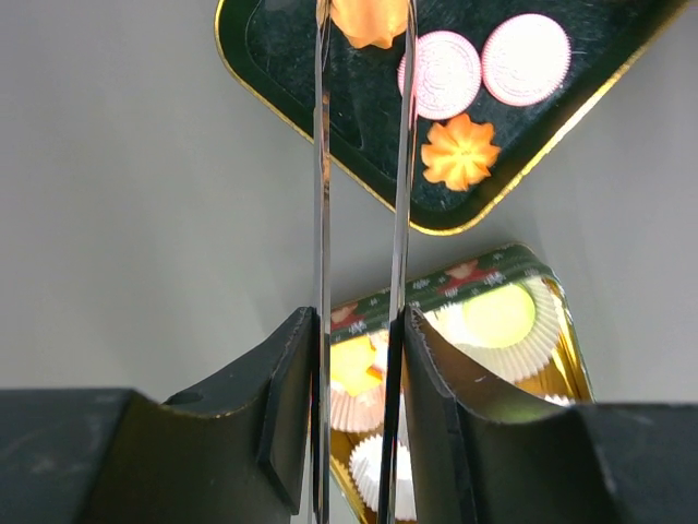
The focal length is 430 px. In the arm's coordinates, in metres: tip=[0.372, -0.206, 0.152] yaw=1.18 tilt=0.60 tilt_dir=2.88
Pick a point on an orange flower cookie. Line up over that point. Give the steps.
Orange flower cookie: pixel (459, 157)
Spot straight below the gripper: (376, 235)
Error right in the picture ≈ 0.048 m
Error up in the picture ≈ 0.050 m
Picture right, in the arm's axes = (cos(yaw), sin(yaw)) = (cos(1.18), sin(1.18)) = (0.381, 0.925)
Picture up, in the arm's axes = (-sin(yaw), cos(yaw)) = (-0.925, 0.381)
Move = error right · picture right + error up · picture up = 0.048 · (0.381, 0.925) + 0.050 · (-0.925, 0.381) = (-0.028, 0.063) m
New position = tip + move = (0.372, -0.206) + (-0.028, 0.063) = (0.344, -0.143) m
Distance to move = √((-0.028)² + 0.063²) = 0.069 m
Lined up to begin with (within 0.02 m)? 0.069 ≥ 0.02, so no
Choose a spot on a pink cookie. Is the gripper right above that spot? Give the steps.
Pink cookie: pixel (447, 75)
Spot straight below the gripper: (376, 235)
Error right in the picture ≈ 0.039 m
Error up in the picture ≈ 0.093 m
Picture right, in the arm's axes = (cos(yaw), sin(yaw)) = (cos(1.18), sin(1.18)) = (0.381, 0.925)
Picture up, in the arm's axes = (-sin(yaw), cos(yaw)) = (-0.925, 0.381)
Move = error right · picture right + error up · picture up = 0.039 · (0.381, 0.925) + 0.093 · (-0.925, 0.381) = (-0.071, 0.072) m
New position = tip + move = (0.372, -0.206) + (-0.071, 0.072) = (0.301, -0.134) m
Distance to move = √((-0.071)² + 0.072²) = 0.101 m
Lined up (within 0.02 m)? 0.101 ≥ 0.02, so no
